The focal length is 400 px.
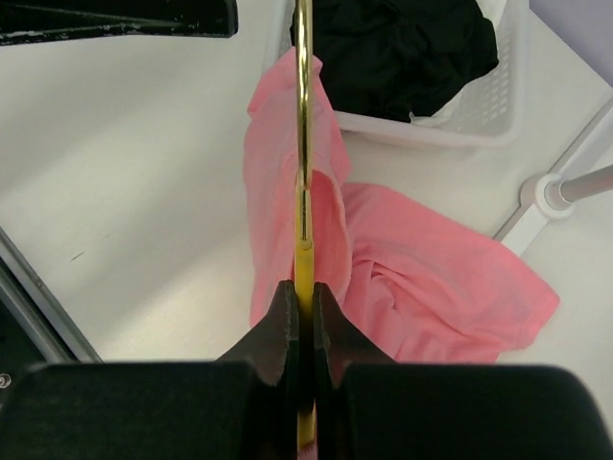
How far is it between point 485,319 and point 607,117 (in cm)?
31.5

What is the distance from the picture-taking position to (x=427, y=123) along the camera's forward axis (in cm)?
46.8

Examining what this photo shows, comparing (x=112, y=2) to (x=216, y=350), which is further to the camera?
(x=216, y=350)

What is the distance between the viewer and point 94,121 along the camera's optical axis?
0.47 metres

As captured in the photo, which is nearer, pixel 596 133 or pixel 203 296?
pixel 203 296

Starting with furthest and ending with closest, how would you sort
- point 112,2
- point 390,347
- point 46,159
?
point 46,159
point 390,347
point 112,2

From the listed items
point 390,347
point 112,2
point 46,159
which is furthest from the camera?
point 46,159

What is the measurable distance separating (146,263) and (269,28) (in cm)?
27.5

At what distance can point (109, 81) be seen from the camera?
0.48 m

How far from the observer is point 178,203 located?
45.3 cm

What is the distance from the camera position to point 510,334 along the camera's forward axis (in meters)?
0.43

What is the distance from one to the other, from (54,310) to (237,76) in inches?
13.21

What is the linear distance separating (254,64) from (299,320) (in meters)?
0.46

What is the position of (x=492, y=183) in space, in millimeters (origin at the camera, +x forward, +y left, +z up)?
(491, -229, 57)

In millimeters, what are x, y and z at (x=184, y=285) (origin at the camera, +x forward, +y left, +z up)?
(433, 131, -60)

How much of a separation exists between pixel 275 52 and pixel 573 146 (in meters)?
0.39

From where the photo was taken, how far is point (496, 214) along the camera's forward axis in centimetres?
48.2

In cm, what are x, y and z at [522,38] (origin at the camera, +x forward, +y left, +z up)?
(41.8, -22.6, 20.1)

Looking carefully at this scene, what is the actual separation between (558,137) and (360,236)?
303mm

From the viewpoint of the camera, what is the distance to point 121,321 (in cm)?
42.1

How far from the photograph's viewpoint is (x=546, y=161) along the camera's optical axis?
0.50 metres

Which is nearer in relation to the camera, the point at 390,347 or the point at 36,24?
the point at 36,24

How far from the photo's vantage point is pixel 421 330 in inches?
16.92
